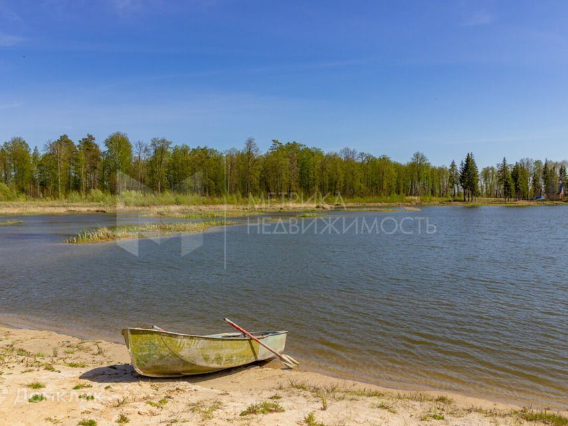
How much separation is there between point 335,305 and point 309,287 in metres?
2.88

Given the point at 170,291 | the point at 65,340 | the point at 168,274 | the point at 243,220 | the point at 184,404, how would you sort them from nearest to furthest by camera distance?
1. the point at 184,404
2. the point at 65,340
3. the point at 170,291
4. the point at 168,274
5. the point at 243,220

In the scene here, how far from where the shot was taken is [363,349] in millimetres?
10278

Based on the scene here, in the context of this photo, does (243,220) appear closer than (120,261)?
No

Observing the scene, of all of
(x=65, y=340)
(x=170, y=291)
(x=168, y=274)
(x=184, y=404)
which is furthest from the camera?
(x=168, y=274)

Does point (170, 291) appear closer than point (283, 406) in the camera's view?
No

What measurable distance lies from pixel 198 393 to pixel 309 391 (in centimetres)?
216

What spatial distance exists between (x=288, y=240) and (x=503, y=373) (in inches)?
1010

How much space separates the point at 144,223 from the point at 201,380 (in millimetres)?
40131

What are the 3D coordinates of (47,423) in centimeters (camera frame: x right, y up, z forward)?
(-334, -297, 537)

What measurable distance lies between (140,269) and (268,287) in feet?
26.6

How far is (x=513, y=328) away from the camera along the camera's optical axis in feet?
38.2

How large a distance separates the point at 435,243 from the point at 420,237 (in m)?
3.65

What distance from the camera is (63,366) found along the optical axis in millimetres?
8008

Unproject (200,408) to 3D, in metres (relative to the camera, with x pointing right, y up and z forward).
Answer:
(-1.37, -3.22, 6.32)

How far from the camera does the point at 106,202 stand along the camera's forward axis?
7618 cm

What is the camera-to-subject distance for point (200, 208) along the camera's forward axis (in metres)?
71.6

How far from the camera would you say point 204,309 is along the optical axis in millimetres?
13819

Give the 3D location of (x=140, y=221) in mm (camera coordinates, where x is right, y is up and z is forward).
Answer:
(-18988, -1207, 50470)

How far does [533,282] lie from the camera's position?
17.2 meters

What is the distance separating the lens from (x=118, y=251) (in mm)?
26986

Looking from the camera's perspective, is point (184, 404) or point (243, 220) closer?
point (184, 404)

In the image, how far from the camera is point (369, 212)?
7830 cm
